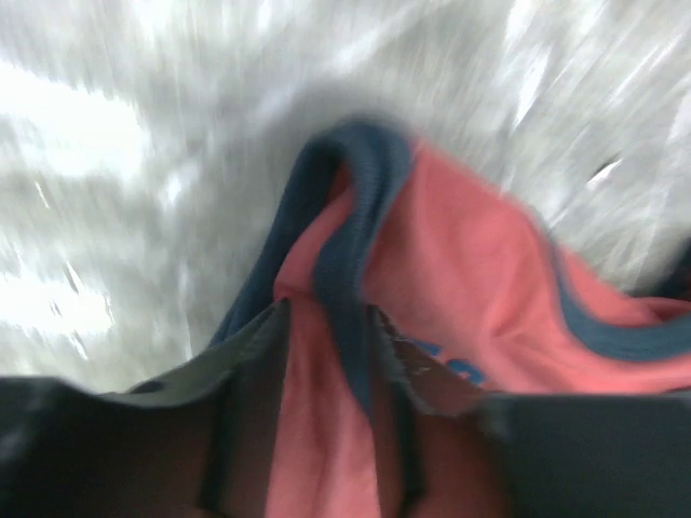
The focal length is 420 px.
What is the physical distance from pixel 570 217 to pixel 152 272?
0.194 meters

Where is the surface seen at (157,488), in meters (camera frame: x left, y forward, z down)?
(0.027, 0.060, 0.033)

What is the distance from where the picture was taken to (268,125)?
14.9 cm

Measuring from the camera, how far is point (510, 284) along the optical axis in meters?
0.178

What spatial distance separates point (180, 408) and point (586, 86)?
0.216 metres

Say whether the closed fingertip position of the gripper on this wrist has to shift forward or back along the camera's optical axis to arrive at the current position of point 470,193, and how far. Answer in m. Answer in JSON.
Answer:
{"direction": "forward", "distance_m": 0.021}

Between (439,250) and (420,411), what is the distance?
4.12 inches

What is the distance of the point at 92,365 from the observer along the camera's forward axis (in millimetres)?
149

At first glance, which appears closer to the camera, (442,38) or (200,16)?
(200,16)

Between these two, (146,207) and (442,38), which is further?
(442,38)

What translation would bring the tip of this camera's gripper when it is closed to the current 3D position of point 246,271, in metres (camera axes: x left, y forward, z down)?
(0.031, 0.011, -0.014)

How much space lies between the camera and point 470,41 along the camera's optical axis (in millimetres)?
168

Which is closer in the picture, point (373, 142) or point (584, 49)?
point (373, 142)

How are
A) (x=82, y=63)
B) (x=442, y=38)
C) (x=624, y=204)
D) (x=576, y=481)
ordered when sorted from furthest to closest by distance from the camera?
(x=624, y=204) > (x=442, y=38) > (x=82, y=63) > (x=576, y=481)

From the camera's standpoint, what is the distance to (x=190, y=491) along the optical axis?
7.0 cm

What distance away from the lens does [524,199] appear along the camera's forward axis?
0.198 meters

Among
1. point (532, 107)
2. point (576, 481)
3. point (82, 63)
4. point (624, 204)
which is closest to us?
point (576, 481)

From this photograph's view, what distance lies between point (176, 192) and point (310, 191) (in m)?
0.046

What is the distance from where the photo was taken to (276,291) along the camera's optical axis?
15.9 cm

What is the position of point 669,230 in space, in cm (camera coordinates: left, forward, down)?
(-18.8, 24.1, -1.8)

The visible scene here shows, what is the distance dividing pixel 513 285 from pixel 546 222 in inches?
1.92

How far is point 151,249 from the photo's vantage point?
0.480 feet

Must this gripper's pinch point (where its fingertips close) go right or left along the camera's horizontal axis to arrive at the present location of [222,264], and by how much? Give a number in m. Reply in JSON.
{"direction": "left", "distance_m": 0.039}

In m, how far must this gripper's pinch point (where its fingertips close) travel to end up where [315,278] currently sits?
0.016

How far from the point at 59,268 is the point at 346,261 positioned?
0.314ft

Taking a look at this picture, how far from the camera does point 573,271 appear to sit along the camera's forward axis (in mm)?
204

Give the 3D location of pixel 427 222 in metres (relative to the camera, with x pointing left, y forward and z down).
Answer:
(-0.032, 0.161, -0.015)
